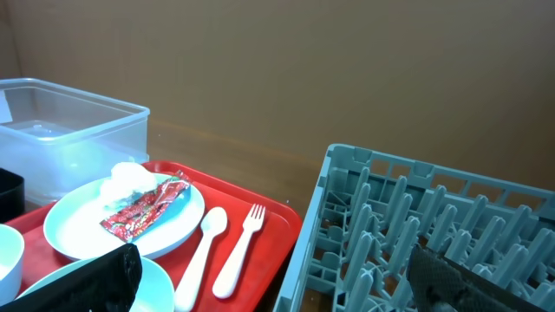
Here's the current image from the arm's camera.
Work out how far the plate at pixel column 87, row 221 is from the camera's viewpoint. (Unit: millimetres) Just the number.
361
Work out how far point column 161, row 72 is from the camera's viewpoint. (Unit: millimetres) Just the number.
682
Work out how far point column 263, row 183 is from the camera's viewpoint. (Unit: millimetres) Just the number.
526
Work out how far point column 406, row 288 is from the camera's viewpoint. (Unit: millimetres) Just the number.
284
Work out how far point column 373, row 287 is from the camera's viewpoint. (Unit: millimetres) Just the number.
316
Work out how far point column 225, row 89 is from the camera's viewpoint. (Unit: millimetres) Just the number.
643
